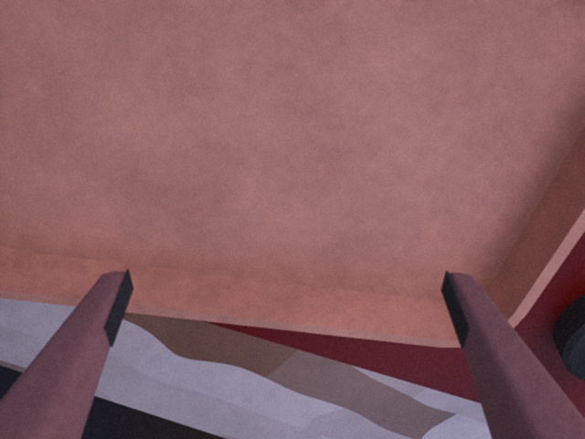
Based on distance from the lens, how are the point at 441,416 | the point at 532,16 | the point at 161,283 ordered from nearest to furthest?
the point at 532,16 < the point at 161,283 < the point at 441,416

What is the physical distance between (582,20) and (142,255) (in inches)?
9.54

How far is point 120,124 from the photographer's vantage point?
23.0cm

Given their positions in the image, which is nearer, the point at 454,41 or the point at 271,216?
the point at 454,41

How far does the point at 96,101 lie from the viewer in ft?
0.730

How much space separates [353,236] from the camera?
270 millimetres

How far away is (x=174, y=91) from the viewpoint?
218 mm

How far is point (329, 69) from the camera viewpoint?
21.0 centimetres

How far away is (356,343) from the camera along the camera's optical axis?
33.6 centimetres

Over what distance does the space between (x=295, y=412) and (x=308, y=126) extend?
262mm

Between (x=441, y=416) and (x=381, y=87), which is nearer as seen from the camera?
(x=381, y=87)

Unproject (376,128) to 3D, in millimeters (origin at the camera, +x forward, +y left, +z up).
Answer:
(228, -39, 42)

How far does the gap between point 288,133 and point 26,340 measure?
0.821ft

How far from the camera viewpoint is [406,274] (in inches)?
11.35

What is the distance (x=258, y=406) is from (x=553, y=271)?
0.250m

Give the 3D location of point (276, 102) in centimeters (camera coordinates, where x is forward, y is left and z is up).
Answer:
(22.1, 0.7, 5.2)

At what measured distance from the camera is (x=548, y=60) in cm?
20.6
